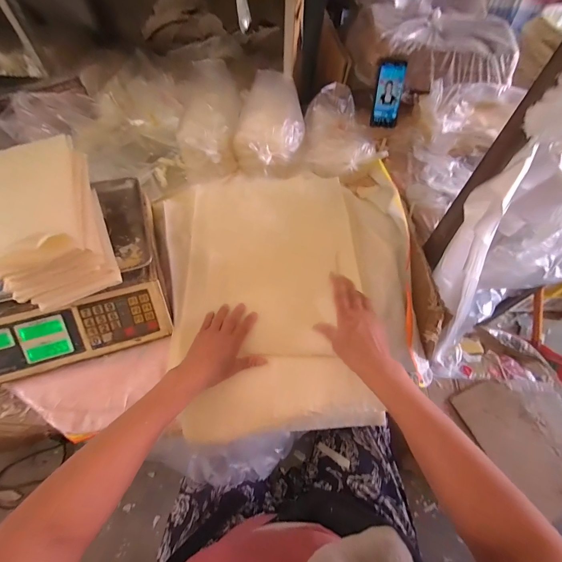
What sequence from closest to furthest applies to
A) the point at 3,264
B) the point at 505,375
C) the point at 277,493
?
the point at 3,264
the point at 277,493
the point at 505,375

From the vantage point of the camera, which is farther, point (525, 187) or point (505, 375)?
point (505, 375)

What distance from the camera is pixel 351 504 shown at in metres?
0.417

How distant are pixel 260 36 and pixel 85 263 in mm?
1168

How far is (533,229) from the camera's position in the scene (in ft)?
1.866

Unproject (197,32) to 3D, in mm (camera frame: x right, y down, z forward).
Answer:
(-456, -1365, 1514)

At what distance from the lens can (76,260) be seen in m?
0.383

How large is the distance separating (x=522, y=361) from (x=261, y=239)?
1.008 meters

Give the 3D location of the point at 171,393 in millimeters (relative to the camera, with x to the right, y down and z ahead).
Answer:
(-144, 149, 364)

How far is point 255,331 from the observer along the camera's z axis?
0.501 m

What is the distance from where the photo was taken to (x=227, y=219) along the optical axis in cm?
60.0

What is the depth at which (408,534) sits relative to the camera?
418mm

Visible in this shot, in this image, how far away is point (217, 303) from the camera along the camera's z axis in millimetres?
519

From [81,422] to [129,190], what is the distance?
41.6 cm

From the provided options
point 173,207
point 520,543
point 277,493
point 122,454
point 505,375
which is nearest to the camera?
point 520,543

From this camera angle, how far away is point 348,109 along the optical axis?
30.60 inches

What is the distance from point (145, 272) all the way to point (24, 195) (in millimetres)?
188

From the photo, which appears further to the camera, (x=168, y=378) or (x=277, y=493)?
(x=277, y=493)

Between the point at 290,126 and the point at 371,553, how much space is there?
73.8cm

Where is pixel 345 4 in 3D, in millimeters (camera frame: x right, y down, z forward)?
(277, -1193, 1191)

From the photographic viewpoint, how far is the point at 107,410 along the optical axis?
0.428m

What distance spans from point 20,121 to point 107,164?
194 mm

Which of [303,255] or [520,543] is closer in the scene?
[520,543]
